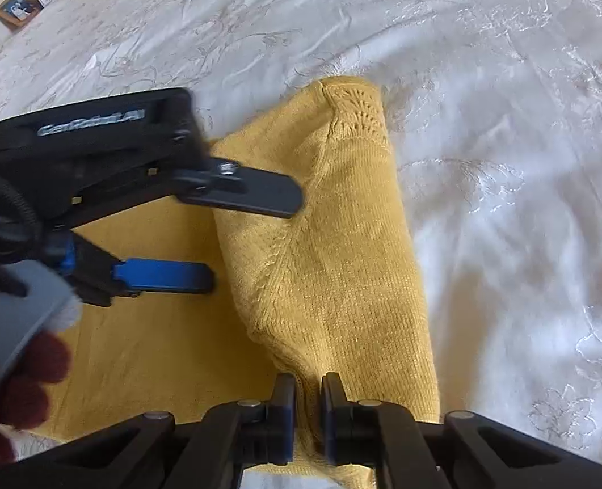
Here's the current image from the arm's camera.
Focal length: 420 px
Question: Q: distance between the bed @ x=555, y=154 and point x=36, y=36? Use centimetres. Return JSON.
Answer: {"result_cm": 101.3}

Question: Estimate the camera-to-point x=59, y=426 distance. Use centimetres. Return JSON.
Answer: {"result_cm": 23.8}

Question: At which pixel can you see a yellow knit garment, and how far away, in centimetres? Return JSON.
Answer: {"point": [165, 345], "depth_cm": 24.5}

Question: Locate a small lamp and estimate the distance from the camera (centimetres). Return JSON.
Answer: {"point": null, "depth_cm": null}

